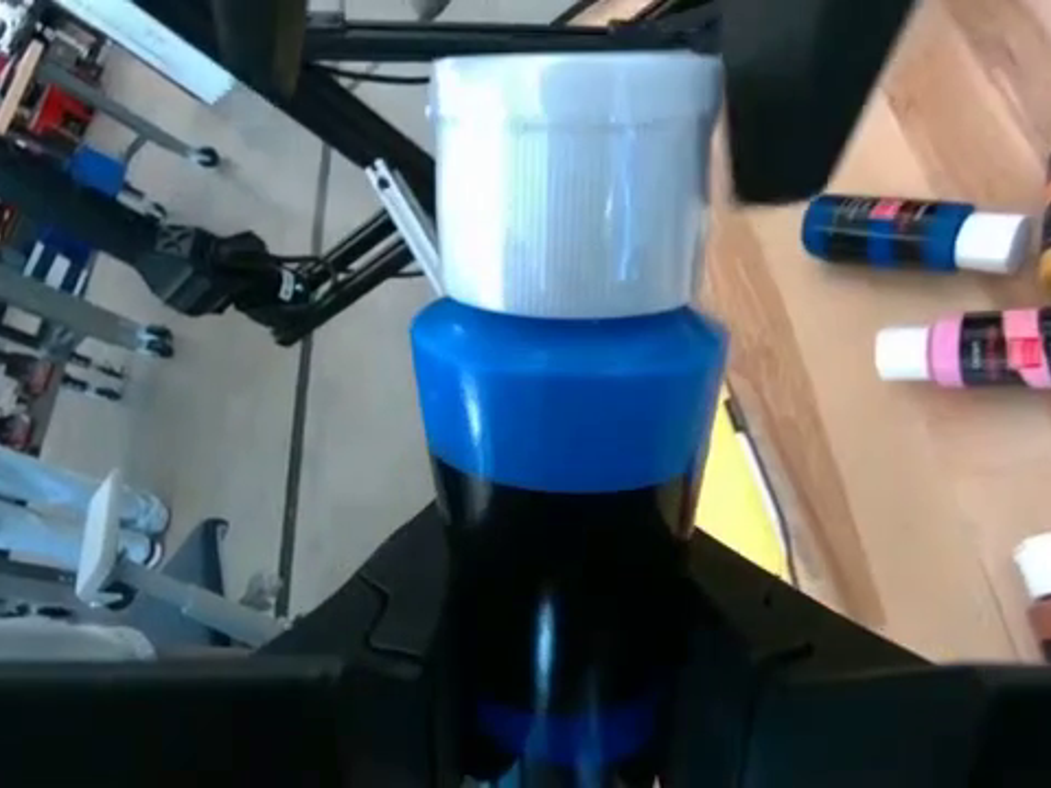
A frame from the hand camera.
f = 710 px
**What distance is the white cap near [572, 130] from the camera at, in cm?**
Roughly 6 centimetres.

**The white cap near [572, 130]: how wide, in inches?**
About 1 inch, judging by the image.

